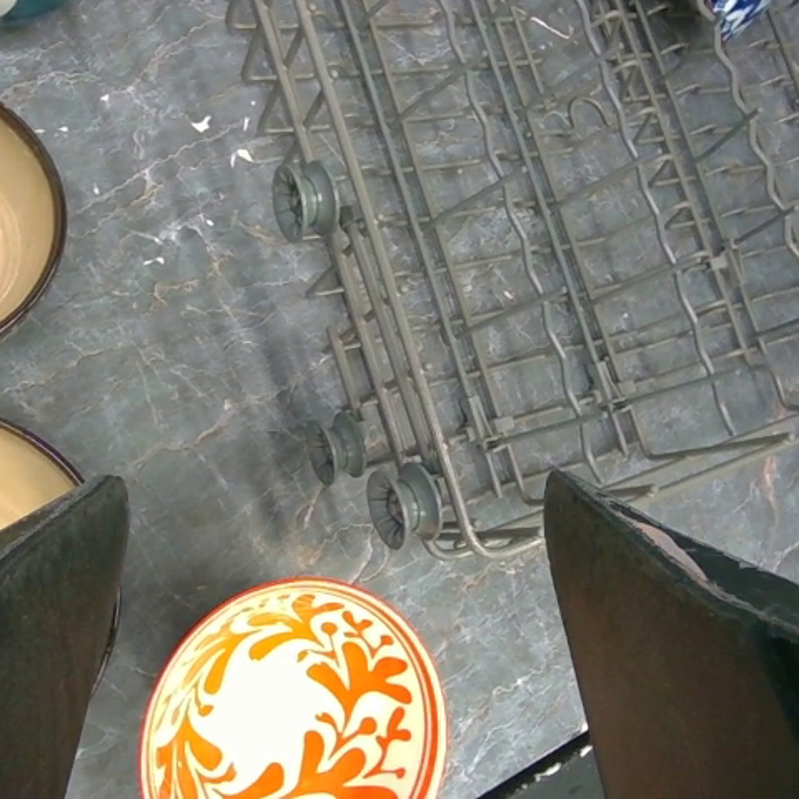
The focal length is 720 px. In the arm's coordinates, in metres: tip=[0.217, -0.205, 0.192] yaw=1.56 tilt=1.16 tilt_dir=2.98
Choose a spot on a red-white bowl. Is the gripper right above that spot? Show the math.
Red-white bowl: at (292, 699)
Where the gripper would land: (199, 542)
Offset right in the image ≈ 0.040 m
Offset up in the image ≈ -0.066 m
Image right, in the arm's axes = (cos(yaw), sin(yaw)) = (cos(1.56), sin(1.56)) = (0.011, 1.000)
Image up, in the arm's axes = (-sin(yaw), cos(yaw)) = (-1.000, 0.011)
Move = offset right × image right + offset up × image up = 0.040 × (0.011, 1.000) + (-0.066) × (-1.000, 0.011) = (0.066, 0.039) m
New position = tip + move = (0.217, -0.205) + (0.066, 0.039) = (0.283, -0.166) m
Length of the move = √(0.066² + 0.039²) = 0.077 m
Lined up (within 0.02 m)? 0.077 ≥ 0.02, so no
